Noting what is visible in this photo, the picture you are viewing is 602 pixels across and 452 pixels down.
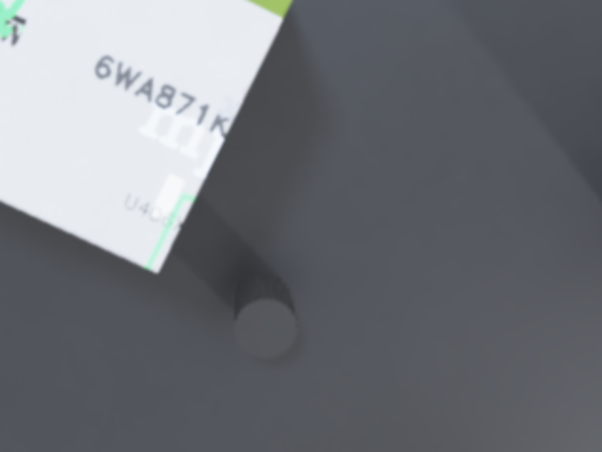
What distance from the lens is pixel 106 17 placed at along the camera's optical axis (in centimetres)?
18.1

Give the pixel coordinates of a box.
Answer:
[59,40]

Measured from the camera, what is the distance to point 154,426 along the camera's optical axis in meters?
0.30

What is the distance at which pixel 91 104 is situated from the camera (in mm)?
185

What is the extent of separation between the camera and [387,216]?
28.8 centimetres

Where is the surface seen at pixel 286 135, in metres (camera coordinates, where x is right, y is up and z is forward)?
(-0.004, 0.026, 0.279)

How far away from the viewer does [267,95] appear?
0.906 feet

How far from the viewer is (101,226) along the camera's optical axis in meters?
0.19

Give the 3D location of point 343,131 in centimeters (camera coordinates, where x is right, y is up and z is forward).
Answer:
(1.2, 2.7, 28.0)

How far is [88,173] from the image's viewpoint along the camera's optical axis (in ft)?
0.62

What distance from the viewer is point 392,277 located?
0.29 m
